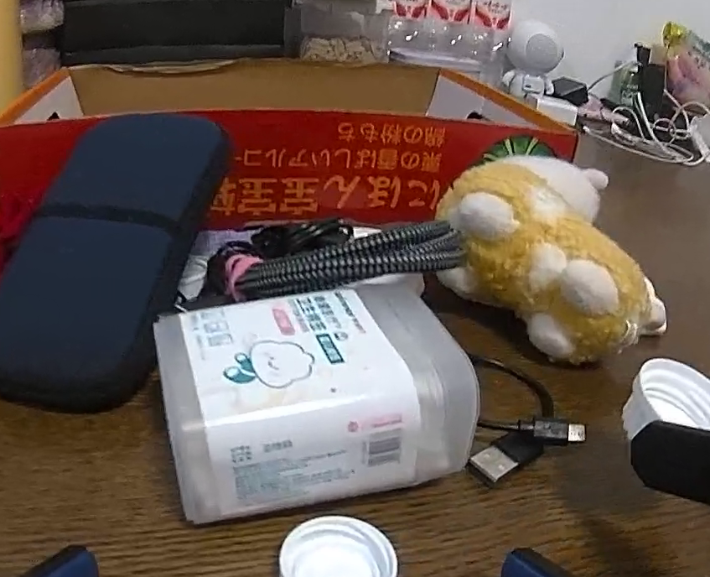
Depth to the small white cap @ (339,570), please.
14.4 centimeters
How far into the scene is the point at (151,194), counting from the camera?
23.2 centimeters
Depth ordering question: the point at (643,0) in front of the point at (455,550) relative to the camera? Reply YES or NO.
NO
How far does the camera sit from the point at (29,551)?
14.4 centimeters
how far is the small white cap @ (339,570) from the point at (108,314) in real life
11.6 centimeters
